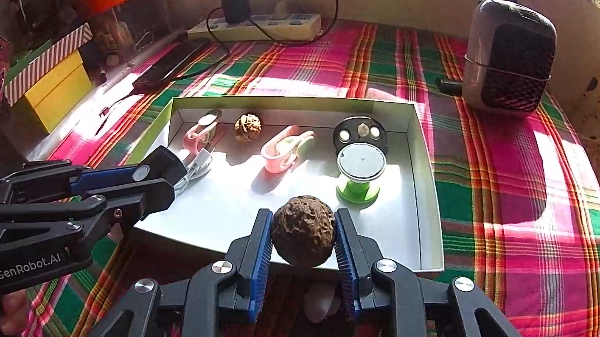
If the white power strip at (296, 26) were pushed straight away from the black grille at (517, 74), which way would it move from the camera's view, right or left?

left

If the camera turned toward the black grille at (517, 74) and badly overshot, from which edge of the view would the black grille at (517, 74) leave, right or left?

left

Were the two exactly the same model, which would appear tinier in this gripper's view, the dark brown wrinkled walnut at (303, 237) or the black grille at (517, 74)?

the black grille

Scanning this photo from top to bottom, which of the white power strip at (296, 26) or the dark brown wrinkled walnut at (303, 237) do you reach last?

the dark brown wrinkled walnut

